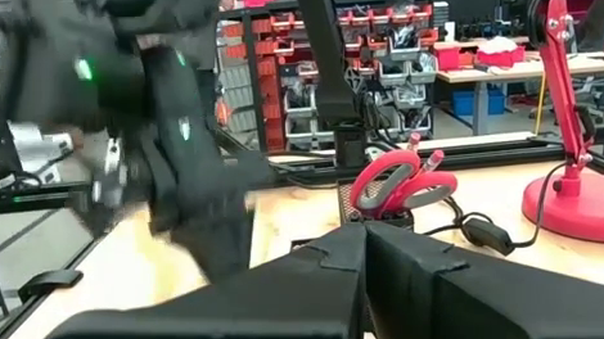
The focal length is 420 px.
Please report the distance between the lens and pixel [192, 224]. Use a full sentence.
Seen from the camera, pixel [192, 224] lies at a depth of 0.29 m.
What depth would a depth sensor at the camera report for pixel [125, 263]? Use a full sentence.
The z-distance from the camera to pixel [125, 263] is 0.50 m.
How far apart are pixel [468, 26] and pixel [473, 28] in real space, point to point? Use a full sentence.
Between pixel [468, 26] and pixel [473, 28], the distance is 0.05 m.
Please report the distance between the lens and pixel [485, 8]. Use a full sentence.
Along the camera's viewing axis, pixel [485, 8] is 3.54 m out.
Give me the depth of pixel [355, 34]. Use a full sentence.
Measured from the camera, pixel [355, 34] is 2.15 m away.
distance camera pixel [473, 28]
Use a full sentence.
The camera sees pixel [473, 28] at a depth of 3.54 m.
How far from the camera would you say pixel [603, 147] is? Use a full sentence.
Relative to the camera, pixel [603, 147] sits at a depth of 0.66 m.
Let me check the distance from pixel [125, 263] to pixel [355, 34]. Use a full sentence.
distance from pixel [125, 263] to pixel [355, 34] is roughly 1.90 m
